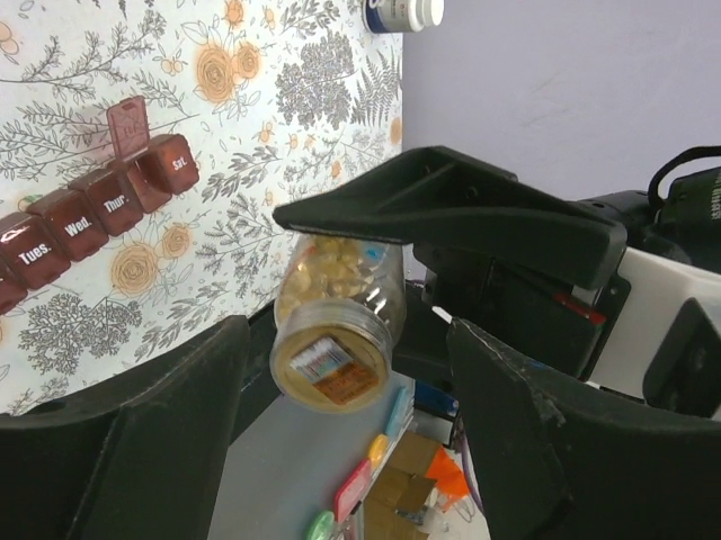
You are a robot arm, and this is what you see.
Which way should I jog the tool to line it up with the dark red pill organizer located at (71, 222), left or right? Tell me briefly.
Left for the dark red pill organizer located at (71, 222).
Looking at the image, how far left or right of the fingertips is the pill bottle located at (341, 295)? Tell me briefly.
0.2 centimetres to the left, more or less.
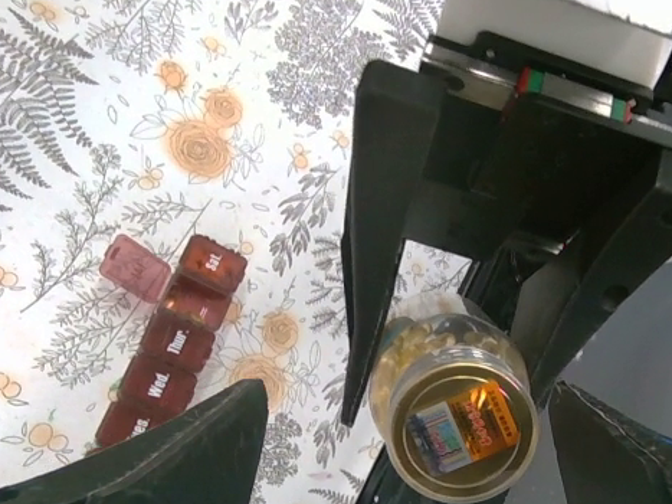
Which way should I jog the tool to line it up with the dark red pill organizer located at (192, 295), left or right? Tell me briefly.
Left for the dark red pill organizer located at (192, 295).
